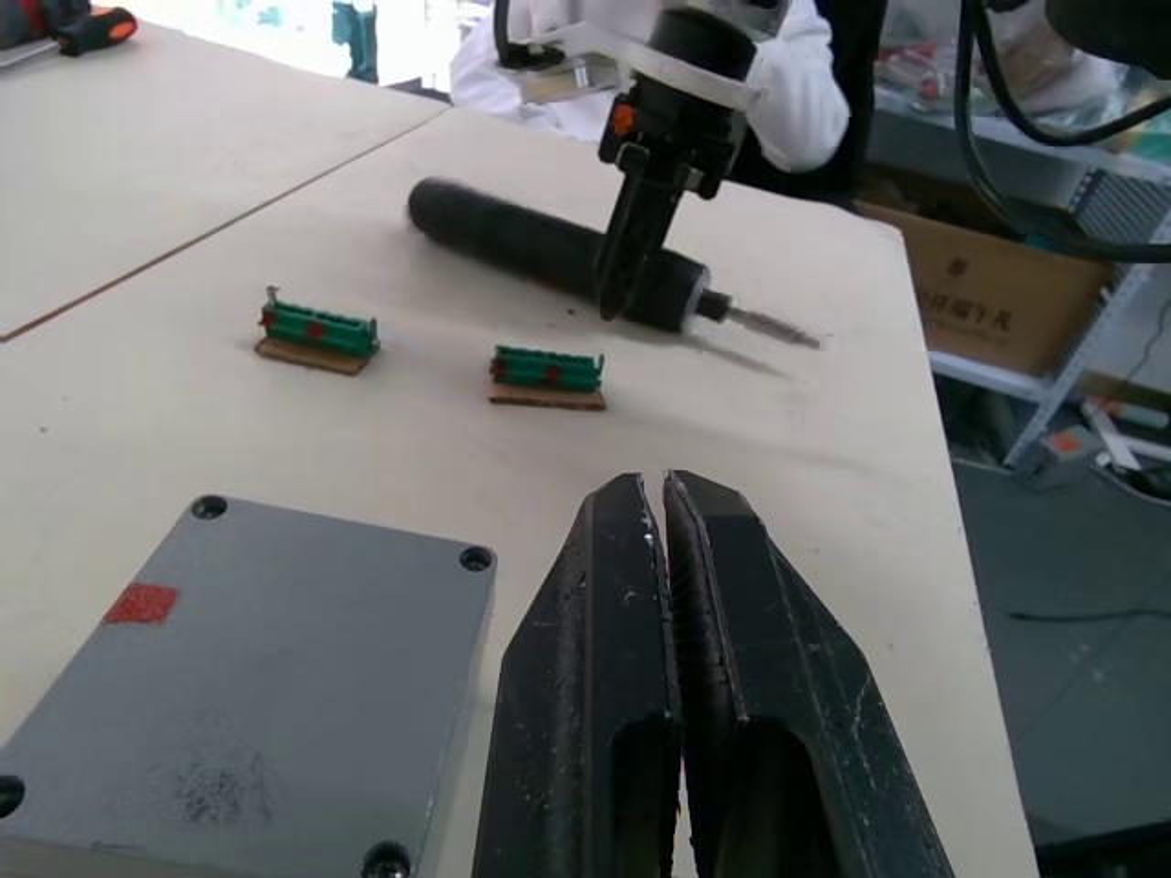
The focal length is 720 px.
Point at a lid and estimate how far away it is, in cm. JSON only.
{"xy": [236, 706], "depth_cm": 13.1}
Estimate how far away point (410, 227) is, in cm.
42.0
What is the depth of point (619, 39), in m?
0.305
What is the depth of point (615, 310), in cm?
36.8
